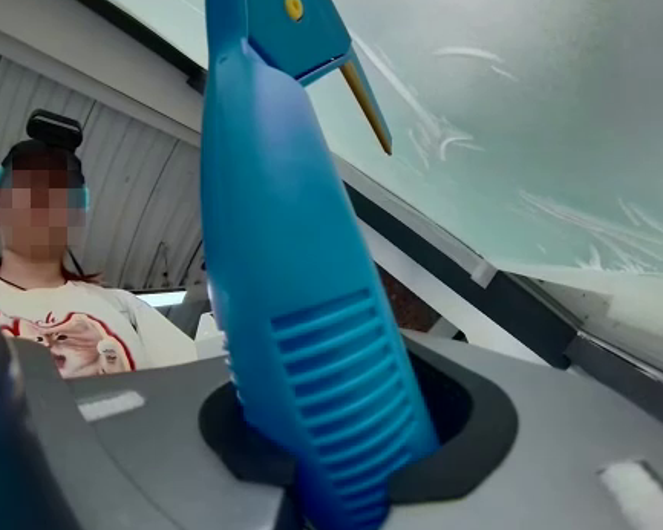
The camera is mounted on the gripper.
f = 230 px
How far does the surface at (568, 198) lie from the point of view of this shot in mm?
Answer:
93mm
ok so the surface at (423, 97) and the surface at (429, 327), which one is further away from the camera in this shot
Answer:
the surface at (429, 327)
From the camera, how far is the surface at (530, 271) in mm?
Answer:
298mm
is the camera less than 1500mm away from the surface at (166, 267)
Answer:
nope
